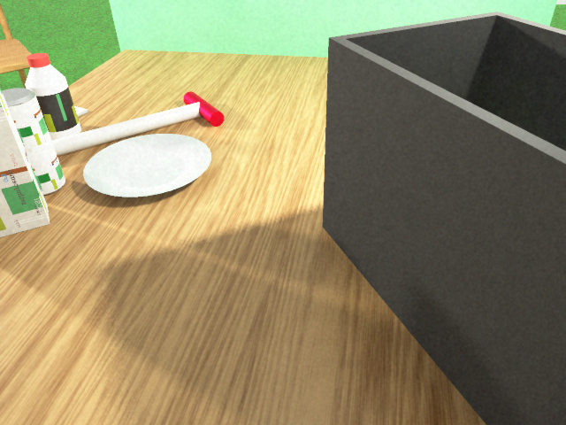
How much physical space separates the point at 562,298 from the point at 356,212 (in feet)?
0.738

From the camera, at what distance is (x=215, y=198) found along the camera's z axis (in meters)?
0.607

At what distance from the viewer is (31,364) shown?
405 millimetres

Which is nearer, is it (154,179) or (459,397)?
(459,397)

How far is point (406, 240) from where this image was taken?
15.31 inches

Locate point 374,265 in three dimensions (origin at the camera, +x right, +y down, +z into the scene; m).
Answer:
(0.090, 0.052, 0.454)

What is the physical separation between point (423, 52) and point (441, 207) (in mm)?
203

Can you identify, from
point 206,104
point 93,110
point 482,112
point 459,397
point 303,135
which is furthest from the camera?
point 93,110

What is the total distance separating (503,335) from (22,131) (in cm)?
56.1

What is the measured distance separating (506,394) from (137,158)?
1.851 ft

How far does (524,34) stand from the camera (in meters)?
0.449

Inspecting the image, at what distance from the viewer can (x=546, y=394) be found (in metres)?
0.285

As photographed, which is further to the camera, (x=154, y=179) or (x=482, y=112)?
(x=154, y=179)

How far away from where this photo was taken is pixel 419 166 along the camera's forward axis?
34.6 centimetres

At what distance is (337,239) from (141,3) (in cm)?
85.2

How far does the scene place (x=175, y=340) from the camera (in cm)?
42.2

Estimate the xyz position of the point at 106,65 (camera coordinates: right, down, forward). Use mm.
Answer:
(-404, -337, 1056)

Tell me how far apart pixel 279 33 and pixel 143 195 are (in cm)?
62.6

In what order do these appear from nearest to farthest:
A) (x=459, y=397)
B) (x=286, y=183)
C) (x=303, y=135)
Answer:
1. (x=459, y=397)
2. (x=286, y=183)
3. (x=303, y=135)

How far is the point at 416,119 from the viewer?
33.5 centimetres

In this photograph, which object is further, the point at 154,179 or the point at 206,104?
the point at 206,104

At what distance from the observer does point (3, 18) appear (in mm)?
2065

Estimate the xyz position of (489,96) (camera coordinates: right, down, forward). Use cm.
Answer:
(22.8, -12.7, 50.9)
